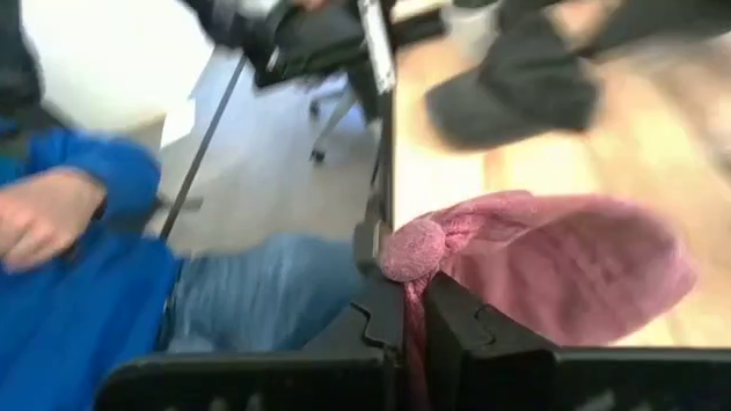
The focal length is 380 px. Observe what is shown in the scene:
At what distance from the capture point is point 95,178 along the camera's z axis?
0.541 metres

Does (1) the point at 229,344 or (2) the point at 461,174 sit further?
(1) the point at 229,344

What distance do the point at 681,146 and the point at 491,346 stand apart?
0.431 metres

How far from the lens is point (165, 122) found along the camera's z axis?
114.60 inches

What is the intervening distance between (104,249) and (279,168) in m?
1.487

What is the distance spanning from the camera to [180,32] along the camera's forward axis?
2.651 meters

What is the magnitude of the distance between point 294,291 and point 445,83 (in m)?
0.388

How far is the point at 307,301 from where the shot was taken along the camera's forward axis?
60.0cm

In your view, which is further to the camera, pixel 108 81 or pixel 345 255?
pixel 108 81

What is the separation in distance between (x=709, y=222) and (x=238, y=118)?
256.3 cm

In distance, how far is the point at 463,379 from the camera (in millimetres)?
58

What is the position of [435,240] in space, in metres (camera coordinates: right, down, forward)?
(0.018, 0.009, 0.096)

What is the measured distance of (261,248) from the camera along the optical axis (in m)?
0.651

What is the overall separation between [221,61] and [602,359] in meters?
3.621

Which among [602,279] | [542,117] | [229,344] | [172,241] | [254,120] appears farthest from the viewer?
[254,120]

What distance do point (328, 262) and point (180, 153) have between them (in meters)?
2.267

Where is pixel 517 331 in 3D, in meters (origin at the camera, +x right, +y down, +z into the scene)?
(0.025, 0.021, 0.062)

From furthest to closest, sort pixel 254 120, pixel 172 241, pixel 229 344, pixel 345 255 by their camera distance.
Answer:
pixel 254 120 → pixel 172 241 → pixel 345 255 → pixel 229 344

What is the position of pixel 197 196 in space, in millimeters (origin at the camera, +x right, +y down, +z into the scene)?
(-962, -53, 2163)

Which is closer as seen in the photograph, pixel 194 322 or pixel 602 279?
pixel 602 279

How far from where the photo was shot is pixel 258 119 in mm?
2417

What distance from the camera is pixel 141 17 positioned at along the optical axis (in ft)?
8.182

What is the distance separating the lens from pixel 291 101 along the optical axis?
2395mm
